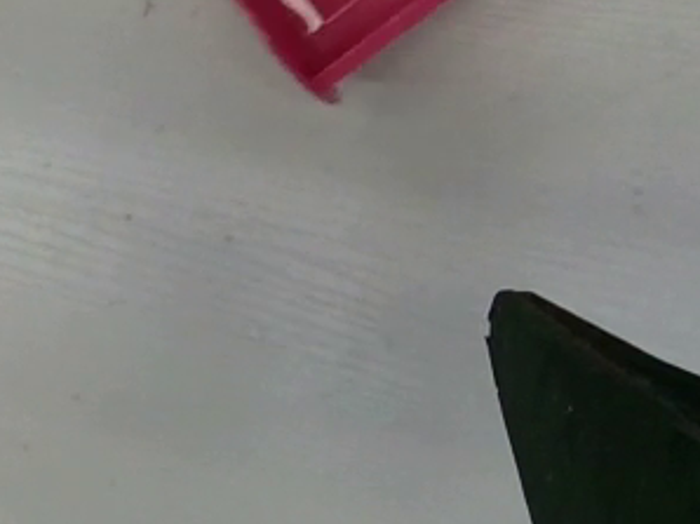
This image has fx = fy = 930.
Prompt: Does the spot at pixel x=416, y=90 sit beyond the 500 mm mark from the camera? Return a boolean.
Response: False

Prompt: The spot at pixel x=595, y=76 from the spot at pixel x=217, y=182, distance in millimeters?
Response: 116 mm

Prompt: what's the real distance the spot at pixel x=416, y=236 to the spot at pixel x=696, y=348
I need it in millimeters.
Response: 86 mm

